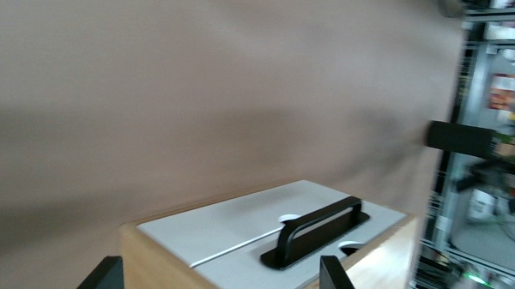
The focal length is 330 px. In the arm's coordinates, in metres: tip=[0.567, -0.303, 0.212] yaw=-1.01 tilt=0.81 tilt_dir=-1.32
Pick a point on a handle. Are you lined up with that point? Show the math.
Handle: at (290, 249)
Spot straight below the gripper: (68, 156)
Offset right in the image ≈ 0.133 m
Offset up in the image ≈ -0.092 m
Image right, in the arm's axes = (cos(yaw), sin(yaw)) = (cos(-1.01), sin(-1.01)) = (0.532, -0.847)
Image up, in the arm's axes = (-sin(yaw), cos(yaw)) = (0.847, 0.532)
Move = offset right × image right + offset up × image up = 0.133 × (0.532, -0.847) + (-0.092) × (0.847, 0.532) = (-0.007, -0.162) m
New position = tip + move = (0.567, -0.303) + (-0.007, -0.162) = (0.560, -0.465) m
Distance to move = √((-0.007)² + (-0.162)²) = 0.162 m
Lined up (within 0.02 m)? 0.162 ≥ 0.02, so no
